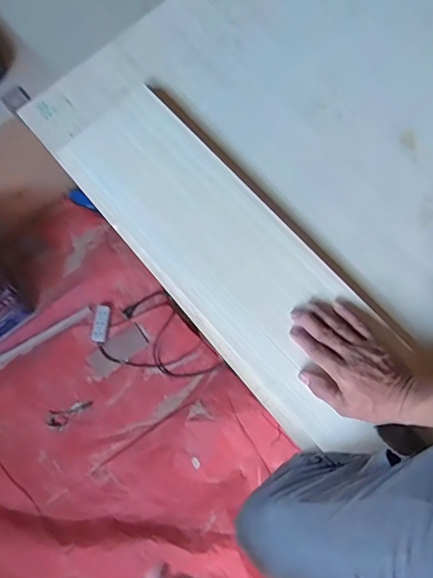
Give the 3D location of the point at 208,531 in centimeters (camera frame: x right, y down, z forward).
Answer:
(-2.3, 67.5, 132.2)

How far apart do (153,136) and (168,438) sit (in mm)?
935

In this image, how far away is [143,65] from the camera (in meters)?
0.805

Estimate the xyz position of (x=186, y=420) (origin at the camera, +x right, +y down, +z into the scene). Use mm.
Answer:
(-89, 386, 1389)

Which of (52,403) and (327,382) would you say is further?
(52,403)

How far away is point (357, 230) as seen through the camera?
69.4cm

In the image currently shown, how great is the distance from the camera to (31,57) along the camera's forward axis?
1.271m

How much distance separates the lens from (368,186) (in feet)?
2.299

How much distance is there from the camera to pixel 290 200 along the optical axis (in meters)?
0.729

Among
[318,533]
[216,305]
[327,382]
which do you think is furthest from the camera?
[216,305]

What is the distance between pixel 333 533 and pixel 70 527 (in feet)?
3.504

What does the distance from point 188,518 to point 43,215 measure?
1.038 meters

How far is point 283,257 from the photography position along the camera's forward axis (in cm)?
68.3

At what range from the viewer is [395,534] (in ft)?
1.631

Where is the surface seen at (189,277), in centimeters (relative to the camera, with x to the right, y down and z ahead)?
(-4.0, -1.7, 69.6)

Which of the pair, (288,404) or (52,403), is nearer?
(288,404)

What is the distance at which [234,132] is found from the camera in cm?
75.6

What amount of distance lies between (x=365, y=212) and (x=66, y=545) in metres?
1.233

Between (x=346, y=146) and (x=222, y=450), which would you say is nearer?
(x=346, y=146)

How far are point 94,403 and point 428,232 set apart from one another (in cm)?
110.3

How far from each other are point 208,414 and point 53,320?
23.01 inches

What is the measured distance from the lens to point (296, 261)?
682 mm

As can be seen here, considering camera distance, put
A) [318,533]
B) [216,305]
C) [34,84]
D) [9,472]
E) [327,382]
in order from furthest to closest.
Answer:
[9,472] → [34,84] → [216,305] → [327,382] → [318,533]
